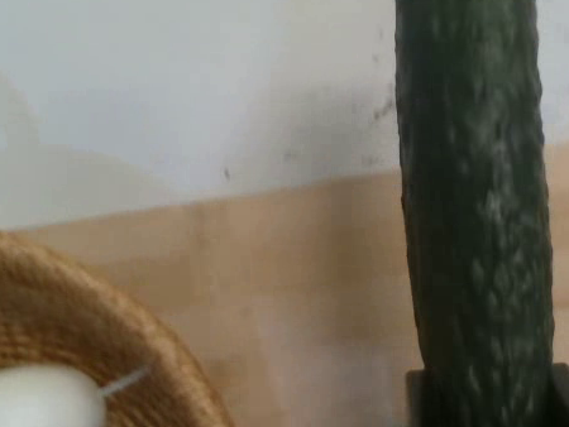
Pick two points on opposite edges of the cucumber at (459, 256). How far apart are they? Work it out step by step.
Physical size ≈ 3.2 cm
Opposite edges: (408, 260), (552, 251)
Size in the image = √((552 − 408)² + (260 − 251)²) = 144 px
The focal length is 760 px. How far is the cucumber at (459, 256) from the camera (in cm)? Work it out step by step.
Depth = focal length × physical size ÷ size in the image = 760 × 3.2 ÷ 144 = 16.9 cm
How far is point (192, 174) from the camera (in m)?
0.32
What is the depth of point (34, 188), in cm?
32.6
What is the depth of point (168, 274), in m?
0.31
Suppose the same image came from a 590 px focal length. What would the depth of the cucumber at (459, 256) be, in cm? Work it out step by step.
Depth = focal length × physical size ÷ size in the image = 590 × 3.2 ÷ 144 = 13.1 cm
